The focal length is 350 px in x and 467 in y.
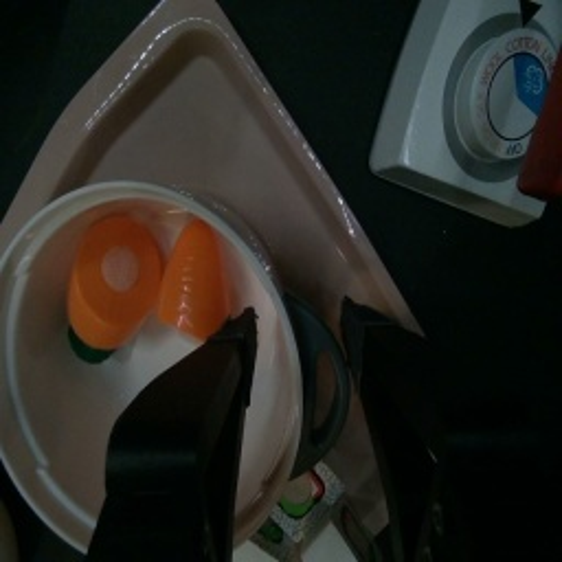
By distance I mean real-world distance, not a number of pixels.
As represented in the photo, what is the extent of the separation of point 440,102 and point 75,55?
158mm

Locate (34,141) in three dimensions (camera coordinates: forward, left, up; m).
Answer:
(0.157, 0.115, 0.048)

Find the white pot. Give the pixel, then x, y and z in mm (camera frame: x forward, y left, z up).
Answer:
(132, 352), at (173, 75, -28)

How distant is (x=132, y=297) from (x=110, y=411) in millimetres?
53

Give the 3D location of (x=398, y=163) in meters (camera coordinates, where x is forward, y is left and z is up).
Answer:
(0.144, -0.048, 0.036)

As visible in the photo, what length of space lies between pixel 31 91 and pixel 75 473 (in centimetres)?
12.7

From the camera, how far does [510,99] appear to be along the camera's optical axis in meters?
0.134

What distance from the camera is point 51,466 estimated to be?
0.137 metres

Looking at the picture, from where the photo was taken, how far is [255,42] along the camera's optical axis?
15.2 cm

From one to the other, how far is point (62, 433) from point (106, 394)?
0.96 inches

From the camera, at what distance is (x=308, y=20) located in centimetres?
15.1

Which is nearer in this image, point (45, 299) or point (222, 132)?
point (45, 299)

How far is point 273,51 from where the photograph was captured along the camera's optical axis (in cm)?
15.3

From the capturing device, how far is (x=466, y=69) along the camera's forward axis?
13.6 cm

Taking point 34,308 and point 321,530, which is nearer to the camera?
point 34,308

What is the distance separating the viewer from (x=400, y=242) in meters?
0.171

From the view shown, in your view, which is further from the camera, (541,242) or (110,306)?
(541,242)

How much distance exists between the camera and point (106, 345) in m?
0.141
